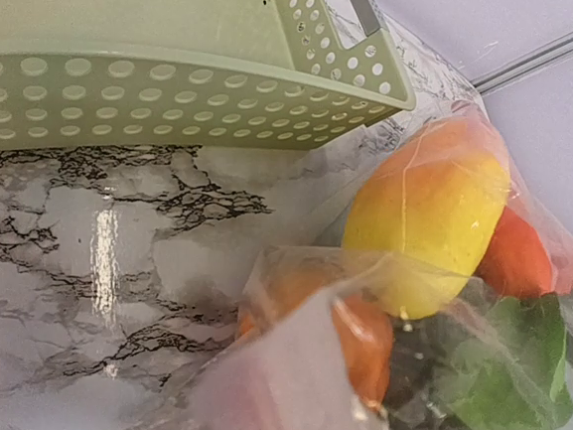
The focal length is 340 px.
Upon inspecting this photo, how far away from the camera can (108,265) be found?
0.140m

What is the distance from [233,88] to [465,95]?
1.801 ft

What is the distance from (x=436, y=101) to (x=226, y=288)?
1.295ft

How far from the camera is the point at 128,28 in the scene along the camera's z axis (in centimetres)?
17.2

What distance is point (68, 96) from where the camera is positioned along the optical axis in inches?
3.85

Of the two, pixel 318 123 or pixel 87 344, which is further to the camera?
pixel 318 123

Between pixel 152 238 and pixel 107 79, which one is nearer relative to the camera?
pixel 107 79

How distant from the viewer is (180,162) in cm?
17.6

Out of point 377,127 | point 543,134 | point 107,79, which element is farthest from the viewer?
point 543,134

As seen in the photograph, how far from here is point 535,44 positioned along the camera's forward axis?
48.8cm

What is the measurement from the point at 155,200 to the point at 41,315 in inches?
3.16

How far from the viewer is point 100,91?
102mm

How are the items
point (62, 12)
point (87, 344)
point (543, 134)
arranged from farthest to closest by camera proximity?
point (543, 134), point (62, 12), point (87, 344)

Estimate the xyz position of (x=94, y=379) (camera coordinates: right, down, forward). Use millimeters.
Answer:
(-86, 73, 121)

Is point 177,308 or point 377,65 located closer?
point 177,308

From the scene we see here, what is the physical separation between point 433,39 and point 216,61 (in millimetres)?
567

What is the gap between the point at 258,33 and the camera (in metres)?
0.239

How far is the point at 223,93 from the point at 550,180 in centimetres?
66.5

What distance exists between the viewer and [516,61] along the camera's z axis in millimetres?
539

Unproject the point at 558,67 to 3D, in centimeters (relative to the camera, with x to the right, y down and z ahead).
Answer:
(56.3, -31.4, 49.1)

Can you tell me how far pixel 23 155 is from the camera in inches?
4.94

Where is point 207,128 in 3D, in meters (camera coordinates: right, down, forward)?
(-0.040, -0.043, 0.161)

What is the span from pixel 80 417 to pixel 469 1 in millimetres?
660
